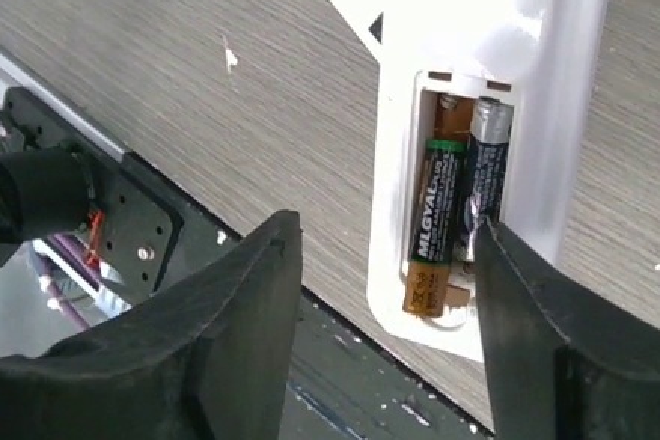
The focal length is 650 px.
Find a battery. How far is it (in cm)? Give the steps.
Pixel: (491, 115)
Endpoints: (471, 262), (493, 100)
Size in the image = √((493 − 471)² + (262 − 100)²) = 163 px
True size ≈ 3.8 cm
Depth = focal length × true size / size in the image = 650 × 3.8 / 163 = 15.2 cm
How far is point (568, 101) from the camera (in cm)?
14.2
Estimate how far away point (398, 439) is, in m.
0.377
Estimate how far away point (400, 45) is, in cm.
14.8
